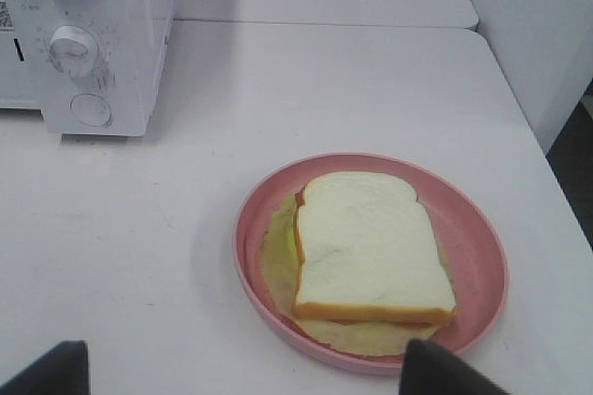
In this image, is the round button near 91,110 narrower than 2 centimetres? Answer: no
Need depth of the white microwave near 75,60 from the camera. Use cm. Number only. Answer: 43.6
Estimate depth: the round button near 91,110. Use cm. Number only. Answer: 49.5
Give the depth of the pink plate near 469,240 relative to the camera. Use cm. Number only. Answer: 45.2
